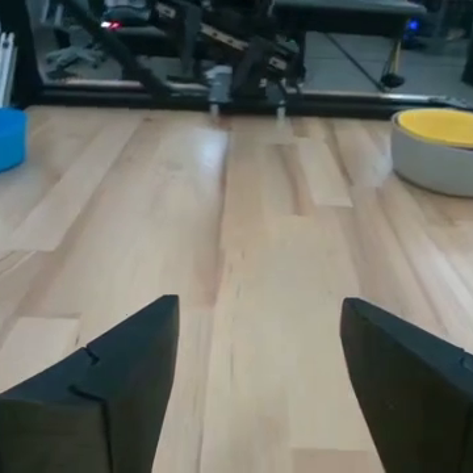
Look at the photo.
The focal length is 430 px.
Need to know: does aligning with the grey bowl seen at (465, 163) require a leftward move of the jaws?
no

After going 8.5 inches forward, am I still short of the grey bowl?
yes

